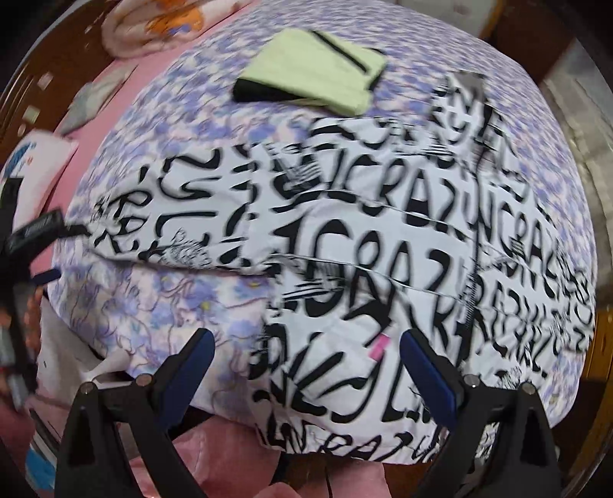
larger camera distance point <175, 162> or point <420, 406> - Point <175, 162>
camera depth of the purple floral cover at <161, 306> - 0.30 metres
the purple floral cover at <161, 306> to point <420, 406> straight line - 0.41 metres
